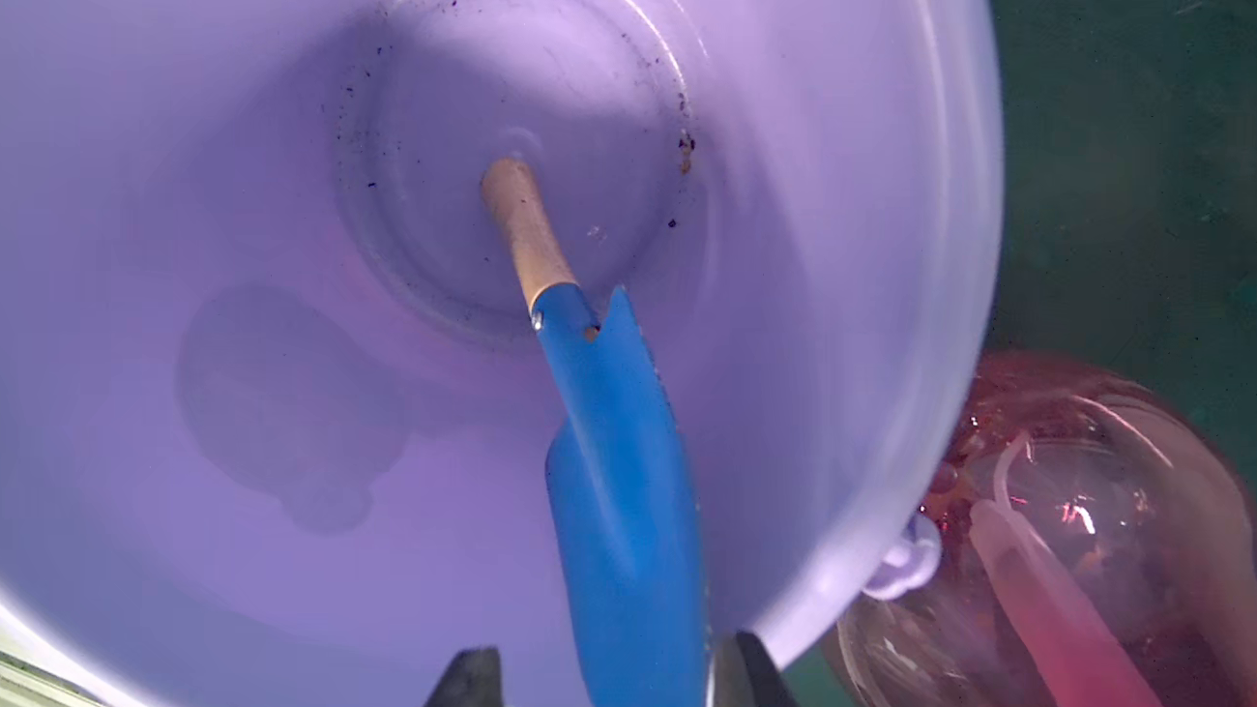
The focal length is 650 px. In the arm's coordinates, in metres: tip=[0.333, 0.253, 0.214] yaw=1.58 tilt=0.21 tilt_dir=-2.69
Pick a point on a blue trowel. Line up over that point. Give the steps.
Blue trowel: at (623, 643)
Going straight down, the gripper lands at: (623, 314)
Error right in the image ≈ 0.006 m
Error up in the image ≈ -0.013 m
Image right, in the arm's axes = (cos(yaw), sin(yaw)) = (cos(1.58), sin(1.58)) = (-0.009, 1.000)
Image up, in the arm's axes = (-sin(yaw), cos(yaw)) = (-1.000, -0.009)
Move = error right × image right + error up × image up = 0.006 × (-0.009, 1.000) + (-0.013) × (-1.000, -0.009) = (0.013, 0.006) m
New position = tip + move = (0.333, 0.253) + (0.013, 0.006) = (0.346, 0.259) m
Length of the move = √(0.013² + 0.006²) = 0.014 m
Lined up before the move (within 0.02 m)? 0.014 < 0.02, so yes
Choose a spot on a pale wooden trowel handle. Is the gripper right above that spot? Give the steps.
Pale wooden trowel handle: at (513, 200)
Going straight down, the gripper lands at: (623, 314)
Error right in the image ≈ -0.041 m
Error up in the image ≈ 0.049 m
Image right, in the arm's axes = (cos(yaw), sin(yaw)) = (cos(1.58), sin(1.58)) = (-0.009, 1.000)
Image up, in the arm's axes = (-sin(yaw), cos(yaw)) = (-1.000, -0.009)
Move = error right × image right + error up × image up = -0.041 × (-0.009, 1.000) + 0.049 × (-1.000, -0.009) = (-0.049, -0.041) m
New position = tip + move = (0.333, 0.253) + (-0.049, -0.041) = (0.284, 0.212) m
Length of the move = √((-0.049)² + (-0.041)²) = 0.064 m
Lined up (within 0.02 m)? 0.064 ≥ 0.02, so no
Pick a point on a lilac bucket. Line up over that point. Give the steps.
Lilac bucket: at (133, 47)
Going straight down, the gripper lands at: (623, 314)
Error right in the image ≈ -0.117 m
Error up in the image ≈ 0.091 m
Image right, in the arm's axes = (cos(yaw), sin(yaw)) = (cos(1.58), sin(1.58)) = (-0.009, 1.000)
Image up, in the arm's axes = (-sin(yaw), cos(yaw)) = (-1.000, -0.009)
Move = error right × image right + error up × image up = -0.117 × (-0.009, 1.000) + 0.091 × (-1.000, -0.009) = (-0.090, -0.118) m
New position = tip + move = (0.333, 0.253) + (-0.090, -0.118) = (0.243, 0.135) m
Length of the move = √((-0.090)² + (-0.118)²) = 0.148 m
Lined up before the move (within 0.02 m)? 0.148 ≥ 0.02, so no
